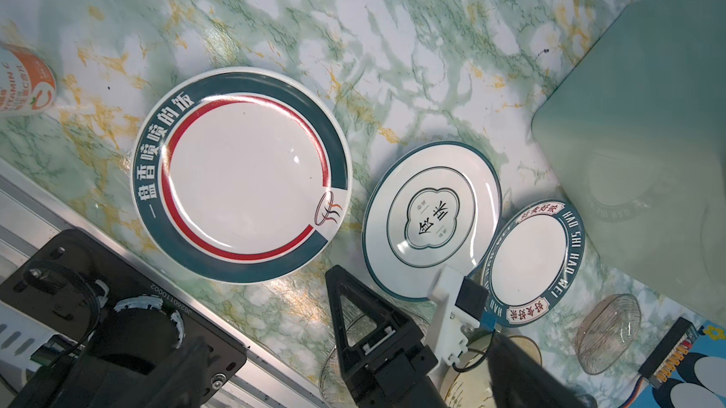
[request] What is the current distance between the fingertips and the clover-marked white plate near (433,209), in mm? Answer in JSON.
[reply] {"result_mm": 263}
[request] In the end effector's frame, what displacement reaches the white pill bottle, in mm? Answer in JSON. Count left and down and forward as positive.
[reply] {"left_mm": 196, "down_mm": -60, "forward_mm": 120}
